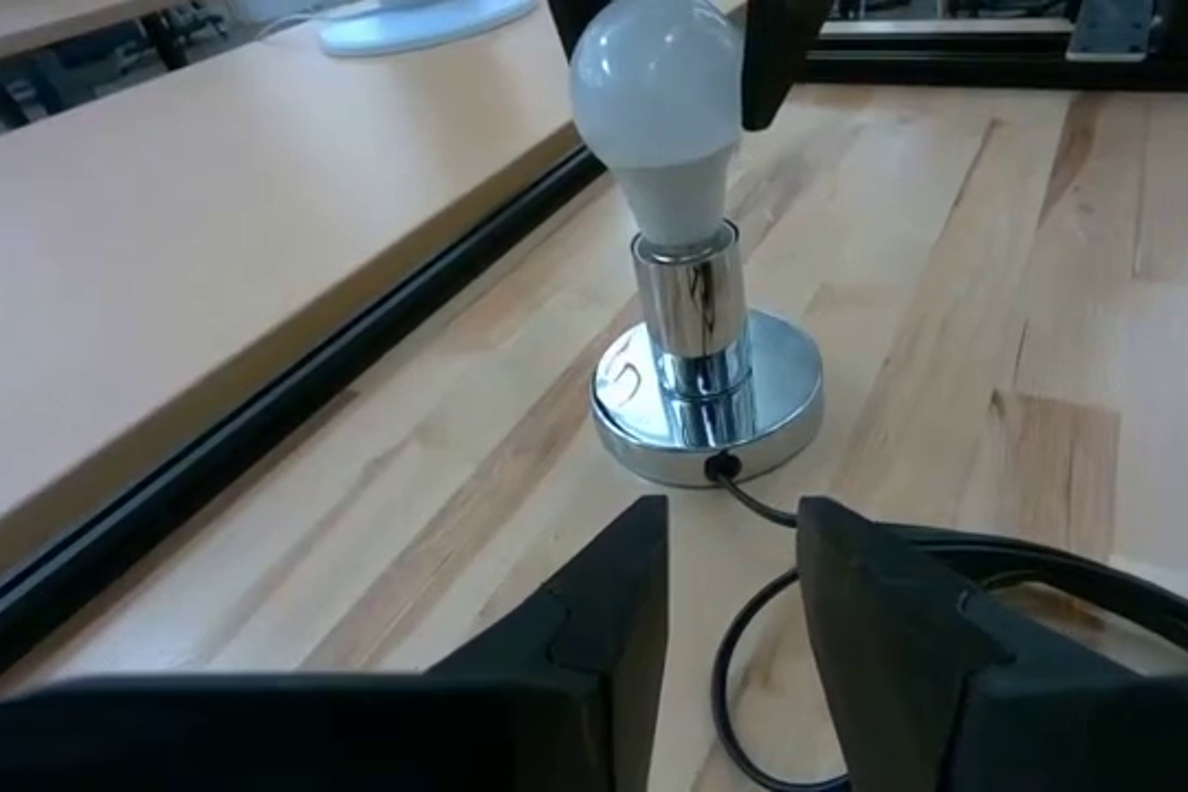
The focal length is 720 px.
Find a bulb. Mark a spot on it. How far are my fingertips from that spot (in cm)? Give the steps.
Where the fingertips would meet: at (736, 527), depth ≈ 11.0 cm
Bulb: at (656, 58), depth ≈ 20.7 cm
Forward = object depth - fingertip depth = 20.7 - 11.0 = 9.7 cm
Right of the fingertips ≈ -1.4 cm
Down from the fingertips ≈ -11.9 cm
Total distance = sqrt(forward^2 + right^2 + down^2) = sqrt(9.7^2 + (-1.4)^2 + (-11.9)^2) = 15.4 cm
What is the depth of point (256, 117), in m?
0.74
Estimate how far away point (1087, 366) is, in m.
0.29
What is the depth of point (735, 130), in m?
0.22
